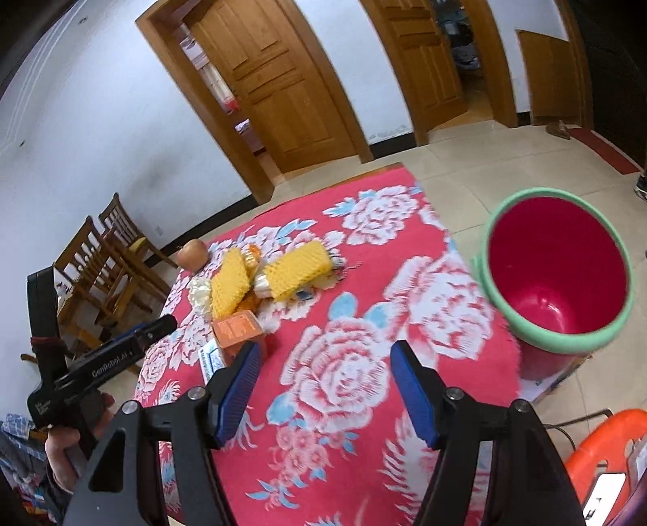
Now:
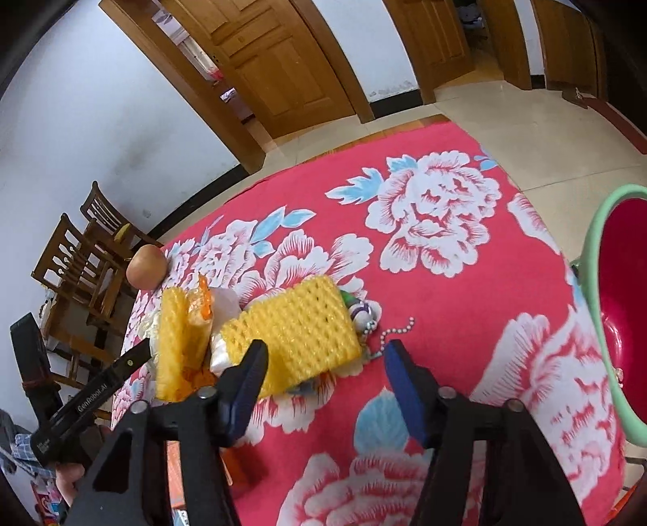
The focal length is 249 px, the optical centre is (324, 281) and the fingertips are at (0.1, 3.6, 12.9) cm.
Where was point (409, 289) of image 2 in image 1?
[360, 250]
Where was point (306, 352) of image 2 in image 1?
[307, 272]
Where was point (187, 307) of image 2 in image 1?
[245, 258]
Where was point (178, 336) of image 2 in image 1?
[238, 275]
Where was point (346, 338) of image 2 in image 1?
[326, 260]
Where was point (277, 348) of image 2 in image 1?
[293, 273]
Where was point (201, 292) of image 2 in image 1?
[252, 253]
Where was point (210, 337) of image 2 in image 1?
[255, 276]
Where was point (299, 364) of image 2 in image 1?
[304, 277]
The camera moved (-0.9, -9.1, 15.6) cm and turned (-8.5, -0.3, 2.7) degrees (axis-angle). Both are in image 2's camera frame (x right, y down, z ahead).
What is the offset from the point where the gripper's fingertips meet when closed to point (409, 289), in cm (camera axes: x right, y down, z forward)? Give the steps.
Same point in image 1: (360, 250)
Lens distortion: small
Without the rotation = (360, 250) rotated by (8.5, 0.3, -2.7) degrees = (360, 210)
Disparity in y = 210 − 289 = -79 px
Pixels from centre = 210 − 281 = -71 px
Depth = (focal length × move down − pixels from centre × move ahead) / disparity = (249 × (-9.1) − (-71) × 15.6) / (-79) = (-2265.9 − (-1107.6)) / (-79) = -1158.3 / (-79) = 14.7 cm
Right of the camera ≈ 5.2 cm
Down from the camera ≈ 0.5 cm
From the fingertips = (right, down, depth) − fingertips = (5.2, 0.5, 14.7) − (0.1, 3.6, 12.9) = (5.1, -3.1, 1.8) cm
Between the fingers? no
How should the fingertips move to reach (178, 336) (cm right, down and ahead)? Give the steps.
Same point in image 1: (238, 275)
Lens distortion: too large to triangulate
Depth by eye ≈ 14.0 cm
Right of the camera ≈ -9.5 cm
Down from the camera ≈ 3.6 cm
From the fingertips = (right, down, depth) − fingertips = (-9.5, 3.6, 14.0) − (0.1, 3.6, 12.9) = (-9.6, 0.0, 1.1) cm
Between the fingers? no
